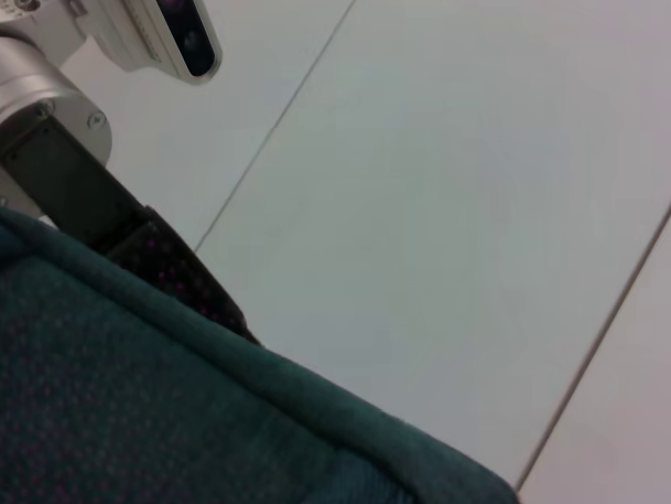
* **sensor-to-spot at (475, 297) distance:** 0.48 m
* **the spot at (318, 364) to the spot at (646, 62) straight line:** 0.33 m
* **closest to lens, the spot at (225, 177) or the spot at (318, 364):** the spot at (318, 364)
